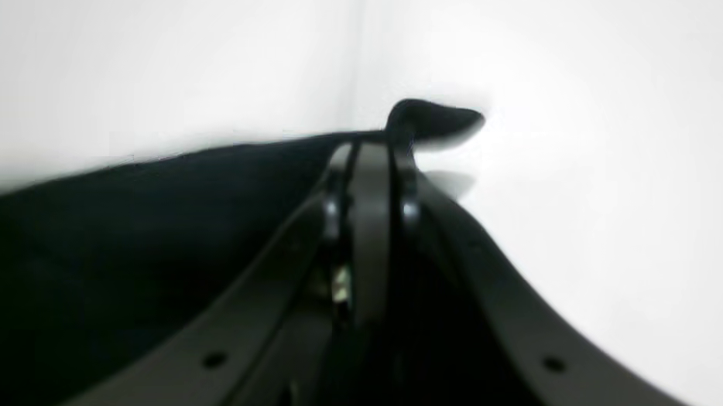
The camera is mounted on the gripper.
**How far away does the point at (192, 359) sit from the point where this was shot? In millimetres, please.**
59 mm.

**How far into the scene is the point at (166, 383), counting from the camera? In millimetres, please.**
54 mm.

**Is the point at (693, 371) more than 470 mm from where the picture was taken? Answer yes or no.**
No.

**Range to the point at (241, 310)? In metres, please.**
0.069 m.

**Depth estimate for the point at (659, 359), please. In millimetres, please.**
195 mm.

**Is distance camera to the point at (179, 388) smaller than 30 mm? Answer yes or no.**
No.

